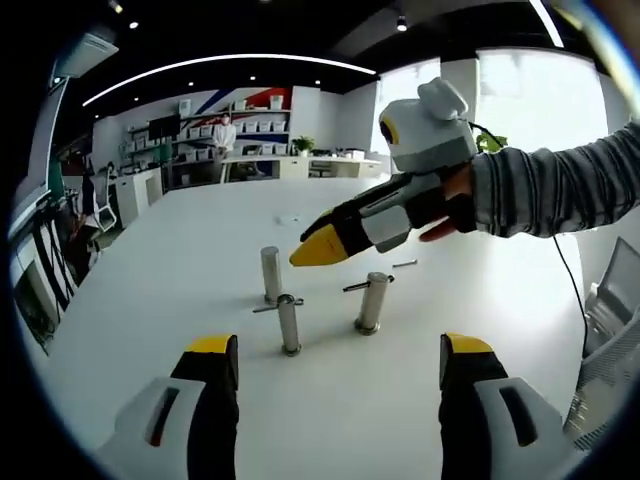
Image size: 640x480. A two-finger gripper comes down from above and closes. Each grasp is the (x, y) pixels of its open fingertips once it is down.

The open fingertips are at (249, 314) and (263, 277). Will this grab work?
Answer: No

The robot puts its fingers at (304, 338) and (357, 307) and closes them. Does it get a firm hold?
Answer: No

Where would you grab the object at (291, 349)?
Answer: [[256, 318], [331, 330]]

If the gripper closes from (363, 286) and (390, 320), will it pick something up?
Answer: Yes

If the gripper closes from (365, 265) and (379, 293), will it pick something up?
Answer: No

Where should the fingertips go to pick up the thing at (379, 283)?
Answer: [[335, 287], [392, 317]]

